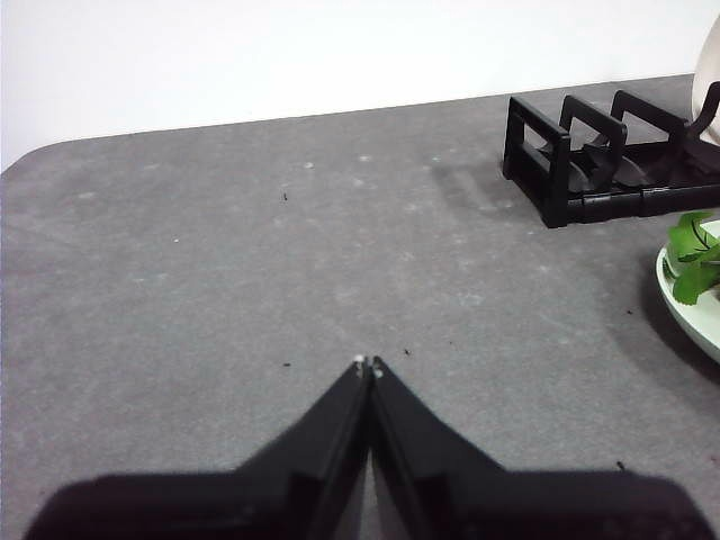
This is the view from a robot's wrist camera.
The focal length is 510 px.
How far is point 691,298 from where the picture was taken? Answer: About 31.0 cm from the camera.
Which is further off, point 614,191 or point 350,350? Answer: Point 614,191 is further.
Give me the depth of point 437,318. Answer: Depth: 34.3 cm.
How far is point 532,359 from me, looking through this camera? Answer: Somewhere near 30.5 cm.
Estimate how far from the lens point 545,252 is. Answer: I'd estimate 40.2 cm.
